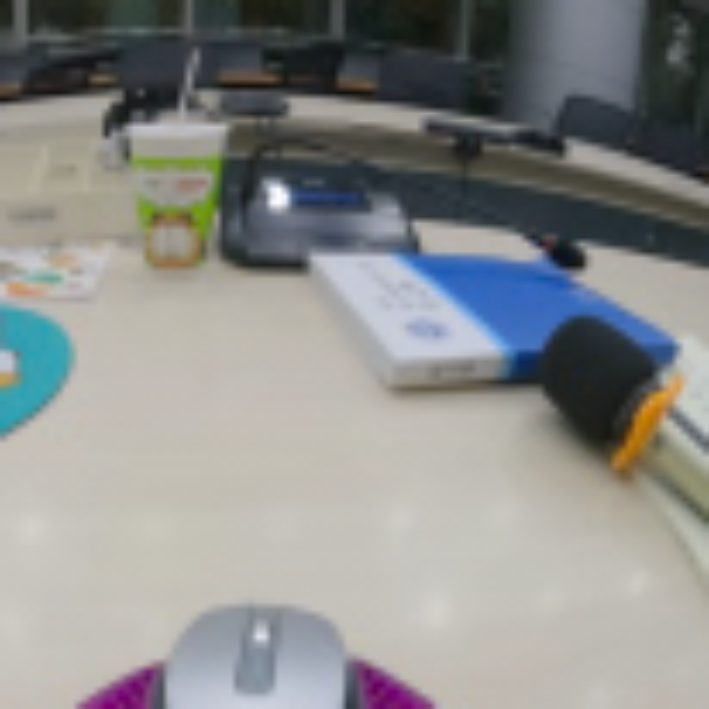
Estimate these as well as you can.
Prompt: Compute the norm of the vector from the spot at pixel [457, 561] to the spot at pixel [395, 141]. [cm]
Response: Straight line: 159.1 centimeters.

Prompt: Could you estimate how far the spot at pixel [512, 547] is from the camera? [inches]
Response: Depth: 11.6 inches.

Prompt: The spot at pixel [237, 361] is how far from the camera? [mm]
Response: Approximately 416 millimeters.

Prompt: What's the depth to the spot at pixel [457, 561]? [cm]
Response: 28.1 centimeters.

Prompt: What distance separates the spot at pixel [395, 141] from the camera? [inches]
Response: Its depth is about 66.7 inches.

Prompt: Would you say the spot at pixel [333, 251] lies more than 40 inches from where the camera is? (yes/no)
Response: No.

